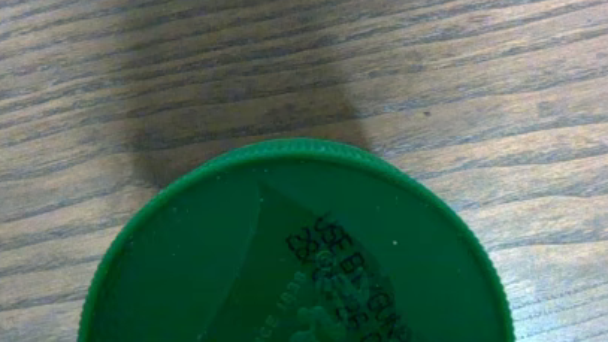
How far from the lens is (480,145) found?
0.417 feet

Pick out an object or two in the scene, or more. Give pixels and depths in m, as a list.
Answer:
- green lid (296, 311): 0.068 m

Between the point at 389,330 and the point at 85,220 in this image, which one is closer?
the point at 389,330

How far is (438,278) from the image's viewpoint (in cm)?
6.8

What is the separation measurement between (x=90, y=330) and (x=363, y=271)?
39 millimetres

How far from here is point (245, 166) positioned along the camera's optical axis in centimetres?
6.6

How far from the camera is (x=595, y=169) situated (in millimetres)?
129

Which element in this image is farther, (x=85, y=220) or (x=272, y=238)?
(x=85, y=220)

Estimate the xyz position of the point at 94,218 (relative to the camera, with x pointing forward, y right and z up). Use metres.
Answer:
(0.129, -0.056, -0.013)

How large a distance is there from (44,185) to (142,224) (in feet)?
0.26

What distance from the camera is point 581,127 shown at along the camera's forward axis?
0.13 metres

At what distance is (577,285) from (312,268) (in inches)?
3.86

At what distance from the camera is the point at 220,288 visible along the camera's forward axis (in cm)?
6.8

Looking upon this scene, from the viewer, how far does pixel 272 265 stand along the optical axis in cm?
6.8

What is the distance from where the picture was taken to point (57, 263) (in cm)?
12.9

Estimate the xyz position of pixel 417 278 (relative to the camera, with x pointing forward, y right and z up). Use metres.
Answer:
(0.068, 0.016, -0.015)
